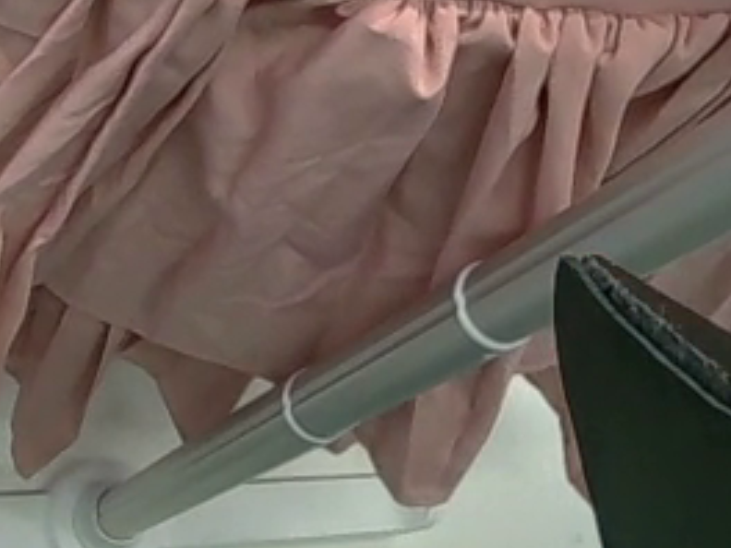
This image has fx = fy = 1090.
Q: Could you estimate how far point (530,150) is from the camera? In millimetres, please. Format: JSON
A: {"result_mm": 246}
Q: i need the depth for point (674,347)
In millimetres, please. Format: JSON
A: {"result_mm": 109}
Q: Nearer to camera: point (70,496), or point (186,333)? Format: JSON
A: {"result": "point (186,333)"}
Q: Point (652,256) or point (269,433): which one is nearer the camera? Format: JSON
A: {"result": "point (652,256)"}
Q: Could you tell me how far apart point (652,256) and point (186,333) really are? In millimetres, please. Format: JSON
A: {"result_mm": 145}
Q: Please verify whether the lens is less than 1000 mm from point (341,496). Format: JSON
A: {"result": true}
